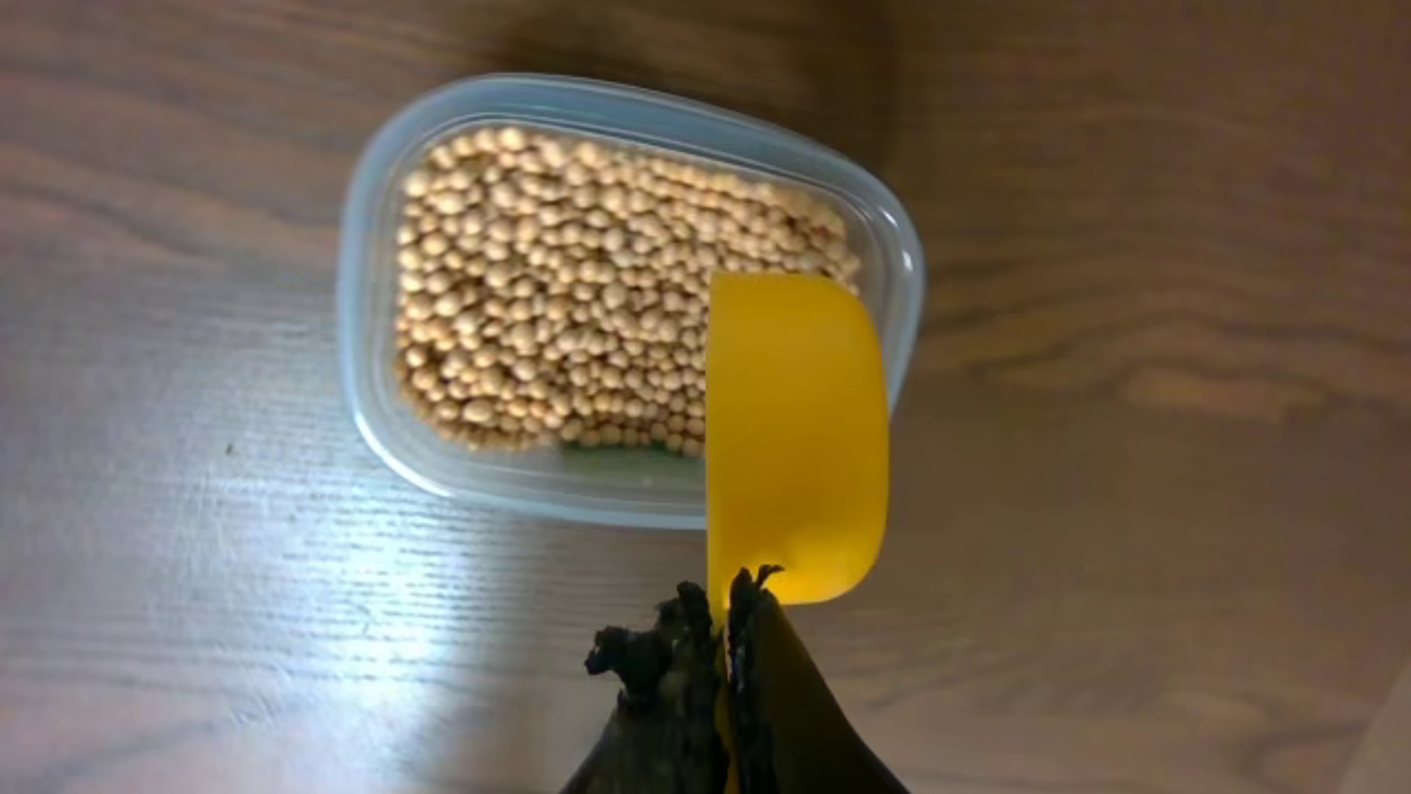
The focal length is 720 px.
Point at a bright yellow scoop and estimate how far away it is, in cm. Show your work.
Pixel: (796, 376)
Opposite edges: (796, 276), (796, 601)
Size in pixels = 601 - 276 = 325 px
True size ≈ 5.4 cm
Distance from the camera = focal length × true size / size in pixels = 720 × 5.4 / 325 = 12.0 cm
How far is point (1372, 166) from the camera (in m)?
0.32
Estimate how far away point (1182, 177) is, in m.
0.30
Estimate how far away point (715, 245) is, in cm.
23.0
